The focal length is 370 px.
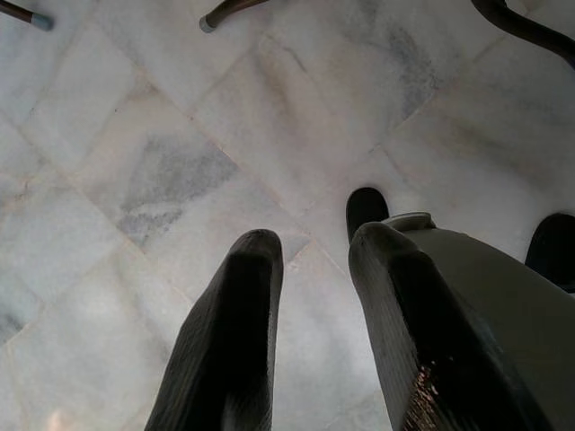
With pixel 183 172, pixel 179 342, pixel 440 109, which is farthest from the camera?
pixel 183 172

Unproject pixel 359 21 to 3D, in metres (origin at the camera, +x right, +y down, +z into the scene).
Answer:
(0.116, -0.324, 0.614)

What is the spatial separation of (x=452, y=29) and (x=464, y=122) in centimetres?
15.3

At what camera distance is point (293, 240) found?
2.140ft

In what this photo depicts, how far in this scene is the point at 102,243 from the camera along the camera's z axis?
0.716m

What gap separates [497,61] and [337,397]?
2.070ft

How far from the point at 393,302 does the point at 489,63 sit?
2.150 ft

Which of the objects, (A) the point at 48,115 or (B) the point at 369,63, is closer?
(B) the point at 369,63

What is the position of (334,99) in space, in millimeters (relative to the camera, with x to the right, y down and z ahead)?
(75, -198, 628)

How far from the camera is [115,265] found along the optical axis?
2.344 feet

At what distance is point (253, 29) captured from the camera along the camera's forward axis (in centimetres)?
64.0

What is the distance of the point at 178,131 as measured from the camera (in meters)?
0.675

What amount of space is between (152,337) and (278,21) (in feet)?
2.067

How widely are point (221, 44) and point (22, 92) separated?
1.378ft

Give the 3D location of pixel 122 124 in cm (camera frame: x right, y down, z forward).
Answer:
(-31.9, -17.1, 69.3)

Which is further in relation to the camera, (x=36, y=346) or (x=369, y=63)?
(x=36, y=346)

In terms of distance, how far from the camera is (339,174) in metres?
0.633

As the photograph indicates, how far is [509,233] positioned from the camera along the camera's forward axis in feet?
1.960

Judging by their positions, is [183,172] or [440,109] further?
[183,172]

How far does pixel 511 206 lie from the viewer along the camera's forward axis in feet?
1.952

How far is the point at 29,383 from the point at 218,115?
687 millimetres

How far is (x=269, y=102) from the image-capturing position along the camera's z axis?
0.644 meters

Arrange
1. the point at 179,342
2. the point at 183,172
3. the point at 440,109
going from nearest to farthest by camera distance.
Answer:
1. the point at 179,342
2. the point at 440,109
3. the point at 183,172
